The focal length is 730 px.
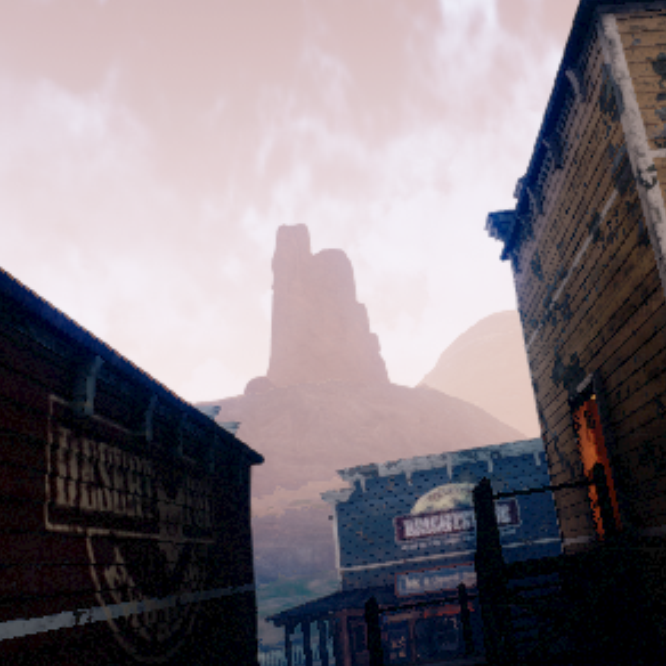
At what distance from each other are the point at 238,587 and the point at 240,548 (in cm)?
69

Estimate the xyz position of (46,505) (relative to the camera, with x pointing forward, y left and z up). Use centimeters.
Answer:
(584, 204, -125)

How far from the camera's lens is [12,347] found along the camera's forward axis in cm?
555

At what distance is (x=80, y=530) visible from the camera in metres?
6.33

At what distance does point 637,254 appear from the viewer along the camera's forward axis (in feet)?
26.7

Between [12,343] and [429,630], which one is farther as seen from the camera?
[429,630]

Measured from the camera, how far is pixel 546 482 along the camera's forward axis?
2866cm

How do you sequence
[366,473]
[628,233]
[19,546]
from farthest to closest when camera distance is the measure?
[366,473] > [628,233] > [19,546]

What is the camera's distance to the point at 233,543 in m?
11.6

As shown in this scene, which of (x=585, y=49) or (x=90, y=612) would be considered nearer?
(x=90, y=612)

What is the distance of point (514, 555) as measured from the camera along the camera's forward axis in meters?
28.3

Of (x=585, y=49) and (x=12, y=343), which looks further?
(x=585, y=49)

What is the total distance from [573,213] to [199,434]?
620 centimetres

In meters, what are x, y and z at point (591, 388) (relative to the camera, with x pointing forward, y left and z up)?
(10.83, -4.03, -0.86)

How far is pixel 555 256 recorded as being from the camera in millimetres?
11998

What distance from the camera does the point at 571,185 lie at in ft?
34.5

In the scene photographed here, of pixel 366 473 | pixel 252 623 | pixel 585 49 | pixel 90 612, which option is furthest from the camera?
pixel 366 473

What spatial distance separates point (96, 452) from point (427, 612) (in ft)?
74.4

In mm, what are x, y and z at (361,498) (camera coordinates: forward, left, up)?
(30587, -1394, -6744)

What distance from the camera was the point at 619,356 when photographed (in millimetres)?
9235

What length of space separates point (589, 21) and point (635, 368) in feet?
14.4

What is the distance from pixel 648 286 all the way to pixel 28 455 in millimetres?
6300

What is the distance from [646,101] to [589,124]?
54.1 inches
